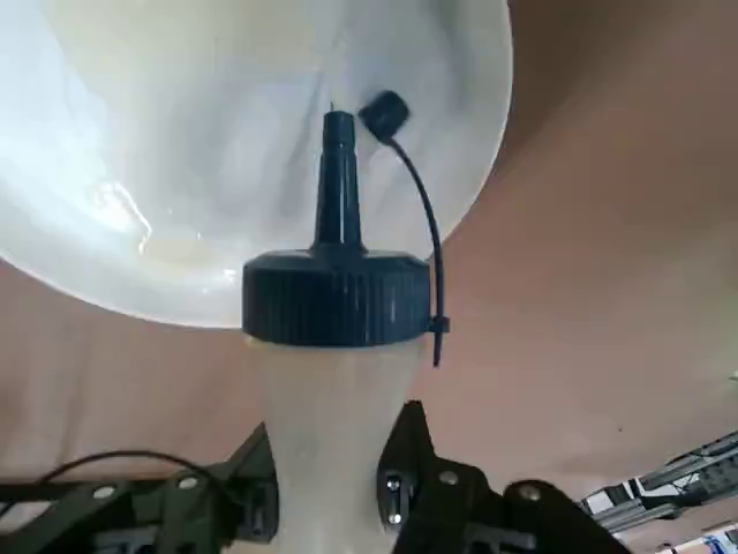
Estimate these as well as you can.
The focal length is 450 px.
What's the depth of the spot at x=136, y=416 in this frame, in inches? 11.5
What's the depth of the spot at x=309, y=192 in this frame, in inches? 7.2
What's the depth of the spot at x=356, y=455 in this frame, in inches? 4.1
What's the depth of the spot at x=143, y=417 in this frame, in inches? 11.6
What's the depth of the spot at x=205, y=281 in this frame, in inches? 7.7
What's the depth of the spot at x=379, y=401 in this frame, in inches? 4.1
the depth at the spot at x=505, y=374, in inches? 13.8
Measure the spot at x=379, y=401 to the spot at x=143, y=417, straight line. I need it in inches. 9.9
